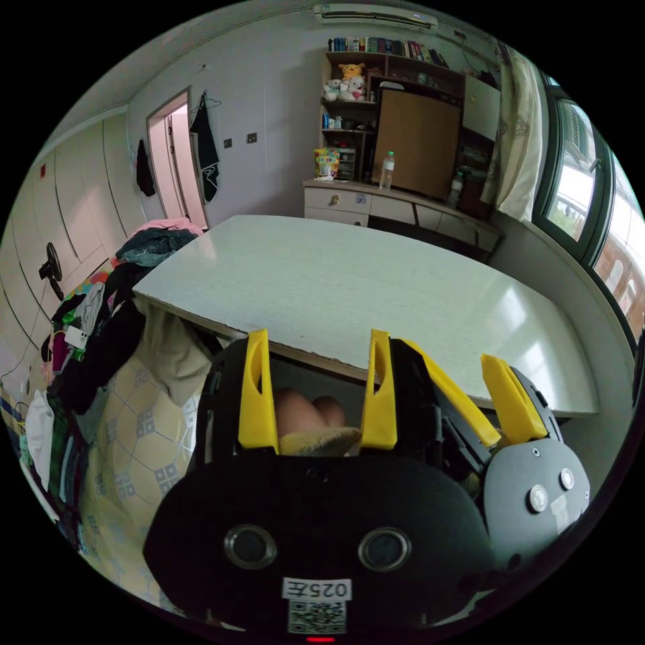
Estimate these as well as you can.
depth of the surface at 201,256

Somewhere near 39.5 centimeters.

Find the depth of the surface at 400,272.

Maybe 37.1 centimeters.

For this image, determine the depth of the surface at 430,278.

Roughly 36.8 centimeters from the viewpoint.

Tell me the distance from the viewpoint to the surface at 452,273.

Its depth is about 39.6 centimeters.

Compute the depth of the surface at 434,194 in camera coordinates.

About 102.0 centimeters from the camera.

